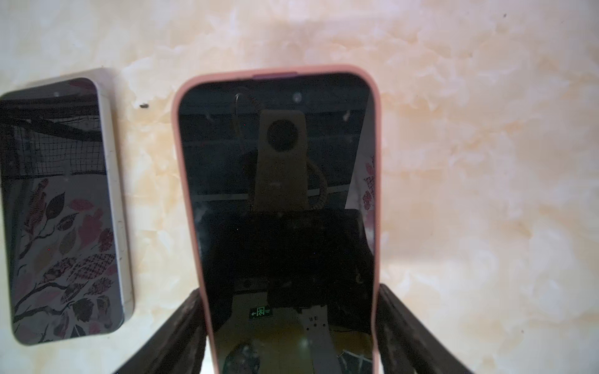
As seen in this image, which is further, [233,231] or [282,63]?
[282,63]

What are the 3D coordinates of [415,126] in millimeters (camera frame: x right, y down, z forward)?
(79, -31, 133)

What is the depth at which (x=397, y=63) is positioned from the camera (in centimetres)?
13.6

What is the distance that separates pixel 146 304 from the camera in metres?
0.13

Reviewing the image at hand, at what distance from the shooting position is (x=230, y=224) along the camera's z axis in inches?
3.04

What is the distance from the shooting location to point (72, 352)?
0.427 ft

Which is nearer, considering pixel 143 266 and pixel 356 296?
pixel 356 296

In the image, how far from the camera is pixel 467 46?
136mm

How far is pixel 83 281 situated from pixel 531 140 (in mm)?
286

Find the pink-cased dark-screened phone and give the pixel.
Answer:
(278, 162)

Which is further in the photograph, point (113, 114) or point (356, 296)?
point (113, 114)

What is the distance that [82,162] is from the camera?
129 millimetres

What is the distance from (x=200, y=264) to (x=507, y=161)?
0.590 ft

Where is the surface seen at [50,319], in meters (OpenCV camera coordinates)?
(-0.145, 0.081, 0.126)

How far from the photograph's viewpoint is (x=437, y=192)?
12.9cm

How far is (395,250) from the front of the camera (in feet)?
0.42

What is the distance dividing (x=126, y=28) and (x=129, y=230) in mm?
129

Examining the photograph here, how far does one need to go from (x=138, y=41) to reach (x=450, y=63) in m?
0.21
